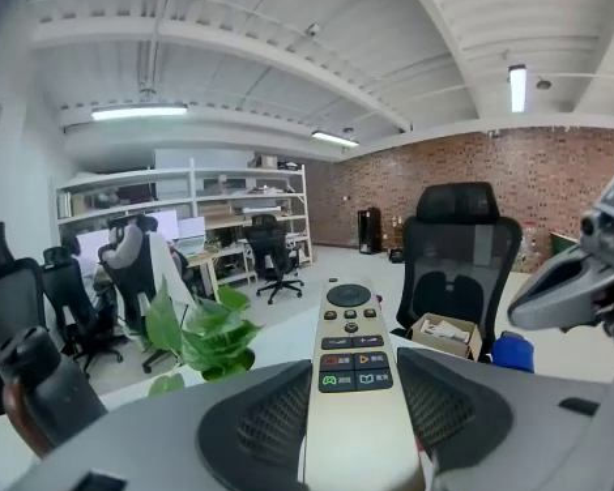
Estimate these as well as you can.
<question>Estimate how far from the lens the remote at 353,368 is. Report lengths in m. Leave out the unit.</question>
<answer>0.09</answer>
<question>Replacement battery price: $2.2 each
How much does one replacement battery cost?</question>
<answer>One replacement battery costs $2.2.</answer>
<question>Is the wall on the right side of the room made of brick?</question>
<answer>Yes, it is brick.</answer>
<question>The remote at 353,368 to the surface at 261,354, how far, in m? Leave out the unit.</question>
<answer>0.42</answer>
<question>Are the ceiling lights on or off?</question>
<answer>The ceiling lights are on.</answer>
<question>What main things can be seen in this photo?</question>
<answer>There is a remote control, a leafy green plant, several black office chairs, white shelves, and a cardboard box.</answer>
